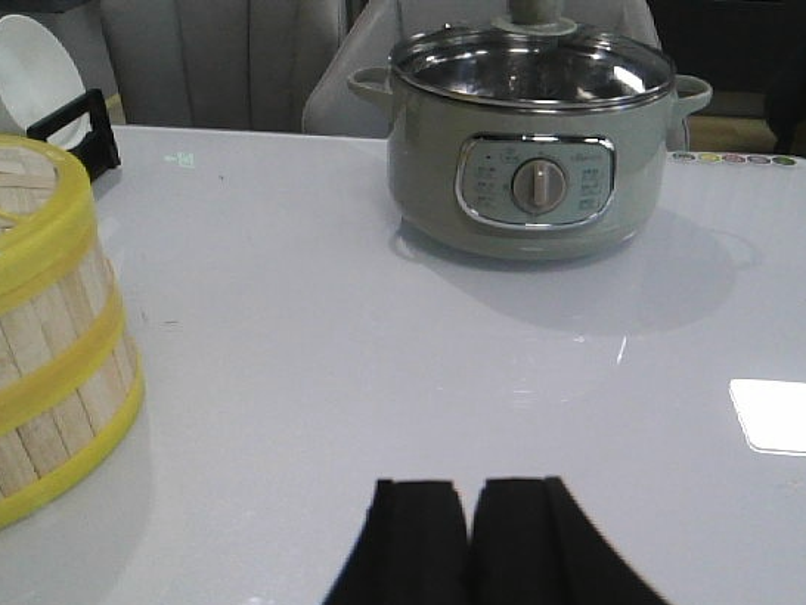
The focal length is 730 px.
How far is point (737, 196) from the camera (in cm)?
74.9
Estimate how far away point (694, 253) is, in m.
0.647
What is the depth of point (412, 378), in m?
0.482
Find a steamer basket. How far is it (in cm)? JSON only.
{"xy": [68, 368], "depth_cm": 38.2}
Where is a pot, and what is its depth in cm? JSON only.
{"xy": [527, 139], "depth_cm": 52.8}
